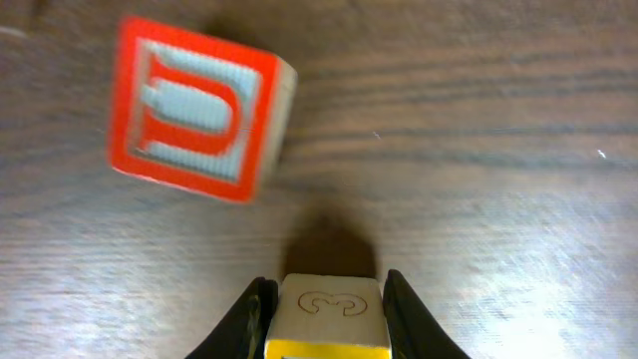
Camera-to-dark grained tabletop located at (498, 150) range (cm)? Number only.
9.4
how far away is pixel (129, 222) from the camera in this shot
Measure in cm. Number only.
10.3
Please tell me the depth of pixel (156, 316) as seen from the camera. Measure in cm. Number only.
11.1
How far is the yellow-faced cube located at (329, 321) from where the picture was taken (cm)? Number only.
8.1
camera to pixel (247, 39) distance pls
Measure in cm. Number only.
8.8
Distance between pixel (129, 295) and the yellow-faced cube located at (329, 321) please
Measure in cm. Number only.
7.3
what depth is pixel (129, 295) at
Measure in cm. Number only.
10.9
